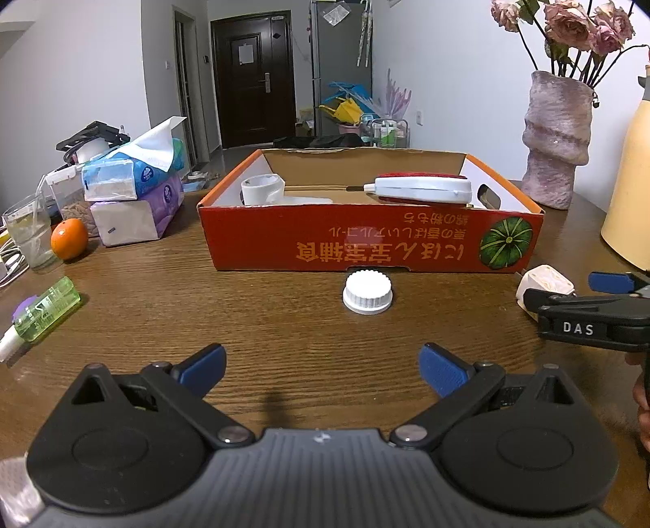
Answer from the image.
<question>So how far away from us is pixel 398,104 in this picture in m? Round it.</question>
<answer>1.9m</answer>
<question>So how far away from us is pixel 492,41 in this picture in m? Round it.</question>
<answer>0.7m</answer>
<question>So how far away from us is pixel 359,43 in this picture in m? Round it.</question>
<answer>2.2m</answer>
<question>So how far away from us is pixel 183,112 in this picture in m? Round it.</question>
<answer>2.9m</answer>
